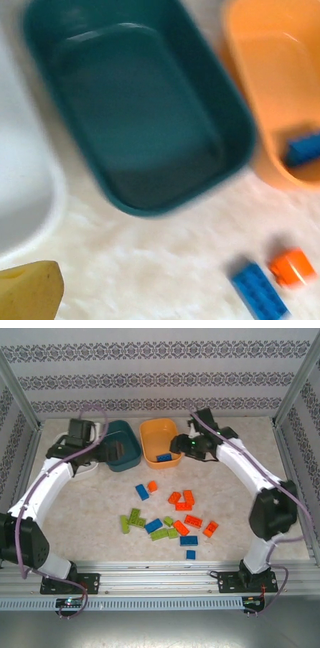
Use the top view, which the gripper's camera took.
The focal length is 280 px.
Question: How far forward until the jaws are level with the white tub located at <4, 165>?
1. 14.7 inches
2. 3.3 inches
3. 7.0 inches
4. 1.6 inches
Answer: 3

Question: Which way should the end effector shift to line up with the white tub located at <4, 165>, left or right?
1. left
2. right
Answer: 1

